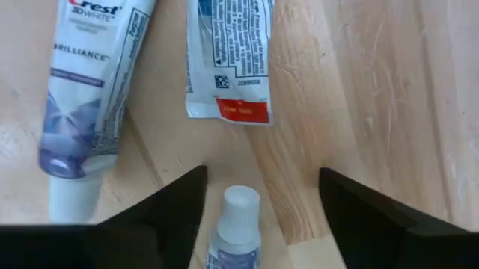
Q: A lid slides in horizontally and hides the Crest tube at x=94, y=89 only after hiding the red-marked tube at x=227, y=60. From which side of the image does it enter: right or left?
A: right
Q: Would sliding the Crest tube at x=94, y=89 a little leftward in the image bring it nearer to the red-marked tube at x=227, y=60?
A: no
